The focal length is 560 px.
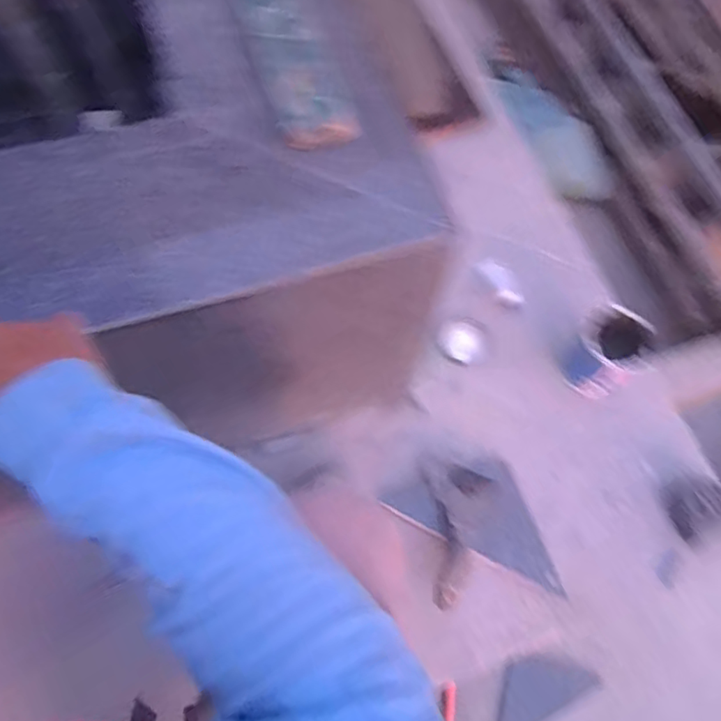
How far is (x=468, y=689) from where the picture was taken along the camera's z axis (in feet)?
4.415

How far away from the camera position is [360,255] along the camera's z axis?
19.40 inches

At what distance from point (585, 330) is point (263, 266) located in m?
0.574

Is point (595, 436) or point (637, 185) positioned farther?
point (637, 185)

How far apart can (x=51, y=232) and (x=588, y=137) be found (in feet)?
6.860

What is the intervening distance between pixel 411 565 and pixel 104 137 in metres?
0.665

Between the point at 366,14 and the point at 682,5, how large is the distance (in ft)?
3.804

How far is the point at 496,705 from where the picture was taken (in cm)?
130.1

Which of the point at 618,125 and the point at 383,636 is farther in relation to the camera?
the point at 618,125

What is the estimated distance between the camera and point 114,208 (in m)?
0.510

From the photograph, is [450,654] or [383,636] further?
[450,654]

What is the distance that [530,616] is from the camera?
790 mm

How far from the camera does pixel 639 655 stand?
141.9cm

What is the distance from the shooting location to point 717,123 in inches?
70.67

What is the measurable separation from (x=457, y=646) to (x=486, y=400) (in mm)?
368

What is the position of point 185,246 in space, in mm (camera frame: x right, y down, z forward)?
(-156, -102, 496)

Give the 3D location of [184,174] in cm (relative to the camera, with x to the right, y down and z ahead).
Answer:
(-16.6, -17.5, 52.4)

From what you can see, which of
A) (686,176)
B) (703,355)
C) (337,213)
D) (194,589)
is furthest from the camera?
(686,176)

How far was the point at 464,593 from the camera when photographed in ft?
2.591

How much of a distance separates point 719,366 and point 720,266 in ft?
1.187

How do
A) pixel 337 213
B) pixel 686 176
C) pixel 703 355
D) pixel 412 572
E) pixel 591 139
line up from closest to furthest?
pixel 337 213 → pixel 412 572 → pixel 703 355 → pixel 686 176 → pixel 591 139

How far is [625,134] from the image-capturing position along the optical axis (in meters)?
2.015

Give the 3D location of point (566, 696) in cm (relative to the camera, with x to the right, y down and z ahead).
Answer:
(46.9, 76.4, 126.6)
